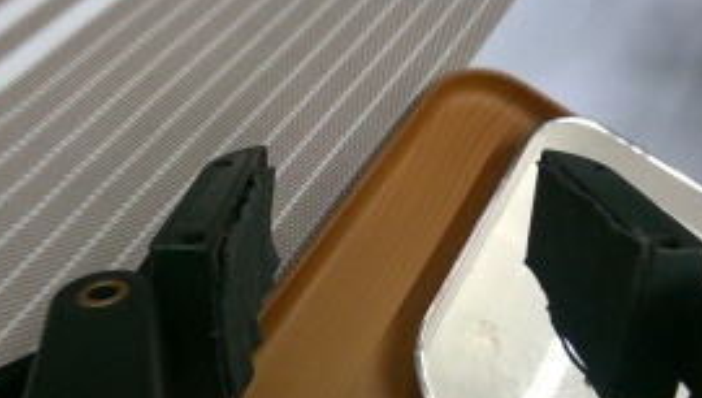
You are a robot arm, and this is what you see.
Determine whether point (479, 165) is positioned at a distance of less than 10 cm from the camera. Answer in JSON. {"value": false}
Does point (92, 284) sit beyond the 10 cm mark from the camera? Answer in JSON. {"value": false}
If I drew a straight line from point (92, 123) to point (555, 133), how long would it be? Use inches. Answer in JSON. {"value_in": 8.0}
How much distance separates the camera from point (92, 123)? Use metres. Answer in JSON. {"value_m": 0.228}
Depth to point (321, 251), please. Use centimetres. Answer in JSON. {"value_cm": 21.6}
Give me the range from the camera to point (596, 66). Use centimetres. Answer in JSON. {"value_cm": 29.4}
